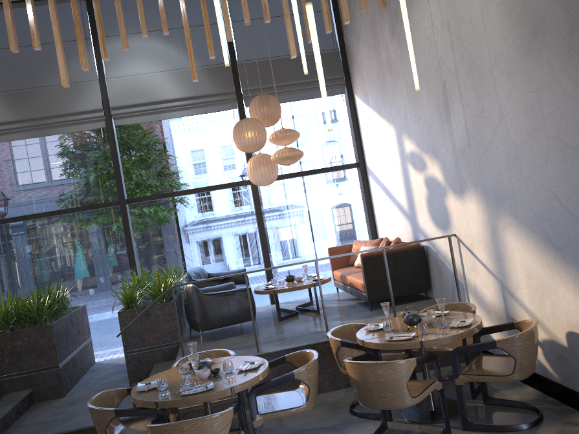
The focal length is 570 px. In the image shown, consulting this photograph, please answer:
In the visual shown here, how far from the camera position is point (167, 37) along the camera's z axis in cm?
910

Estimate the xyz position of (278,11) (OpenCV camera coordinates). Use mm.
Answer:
(-179, -3357, 9335)

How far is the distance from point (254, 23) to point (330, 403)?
6215 millimetres

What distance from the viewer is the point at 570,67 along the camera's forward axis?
392 cm

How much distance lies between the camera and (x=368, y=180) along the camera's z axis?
9431 mm

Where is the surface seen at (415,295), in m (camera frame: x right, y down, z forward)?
(1.71, 1.07, 7.78)

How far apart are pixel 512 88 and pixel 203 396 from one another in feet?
11.3

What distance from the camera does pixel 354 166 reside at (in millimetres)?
9472

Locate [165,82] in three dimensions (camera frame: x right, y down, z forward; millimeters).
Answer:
(-1952, -2128, 9059)

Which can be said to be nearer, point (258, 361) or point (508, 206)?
point (258, 361)

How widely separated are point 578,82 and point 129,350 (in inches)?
226

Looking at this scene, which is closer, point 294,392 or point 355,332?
point 294,392

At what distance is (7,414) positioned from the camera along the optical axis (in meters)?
6.17

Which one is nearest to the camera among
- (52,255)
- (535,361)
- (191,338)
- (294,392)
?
(535,361)

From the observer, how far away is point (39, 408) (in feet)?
22.1

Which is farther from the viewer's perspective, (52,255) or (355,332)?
(52,255)

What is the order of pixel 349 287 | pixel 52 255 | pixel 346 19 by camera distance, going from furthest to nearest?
pixel 52 255 → pixel 349 287 → pixel 346 19

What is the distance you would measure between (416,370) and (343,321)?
3.50ft

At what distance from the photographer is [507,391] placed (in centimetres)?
520

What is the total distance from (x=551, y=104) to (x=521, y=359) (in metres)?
1.92

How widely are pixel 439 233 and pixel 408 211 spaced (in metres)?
1.01

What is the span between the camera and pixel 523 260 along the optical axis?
499 cm

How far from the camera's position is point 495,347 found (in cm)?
433
